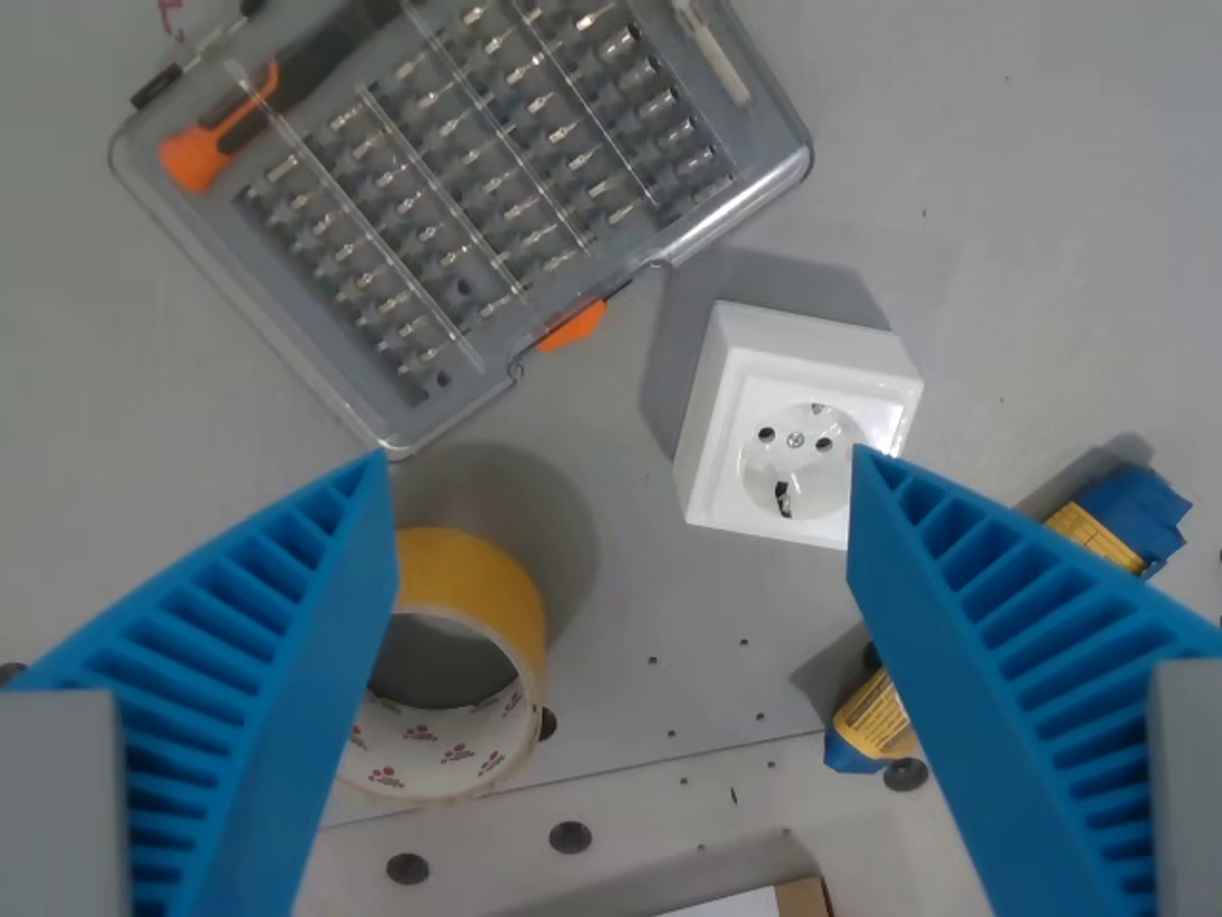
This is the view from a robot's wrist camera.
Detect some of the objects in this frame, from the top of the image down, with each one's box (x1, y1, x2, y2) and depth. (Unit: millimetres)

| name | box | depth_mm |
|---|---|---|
| screwdriver bit set | [111, 0, 811, 457] | 351 |
| white power socket | [674, 302, 924, 550] | 349 |
| yellow tape roll | [340, 527, 546, 804] | 389 |

